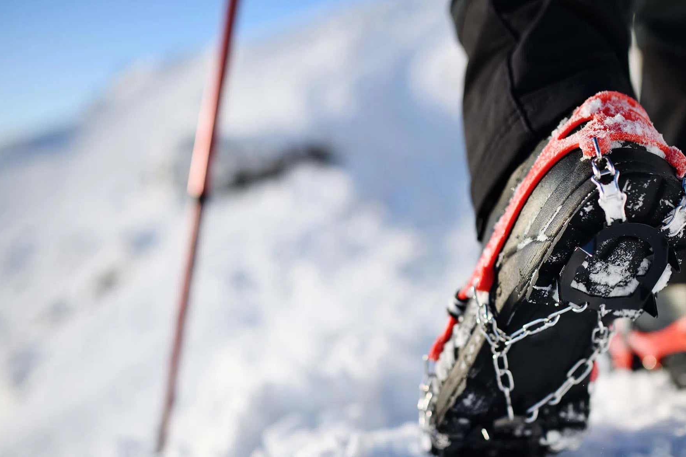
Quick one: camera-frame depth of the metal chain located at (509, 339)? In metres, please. 0.436 metres
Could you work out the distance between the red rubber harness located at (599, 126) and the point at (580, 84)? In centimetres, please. 6.2 centimetres
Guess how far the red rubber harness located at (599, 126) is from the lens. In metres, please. 0.377 metres
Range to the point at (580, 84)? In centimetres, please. 42.7 centimetres
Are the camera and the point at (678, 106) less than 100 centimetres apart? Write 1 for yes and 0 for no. 1
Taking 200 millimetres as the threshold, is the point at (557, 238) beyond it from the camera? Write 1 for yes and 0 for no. 1
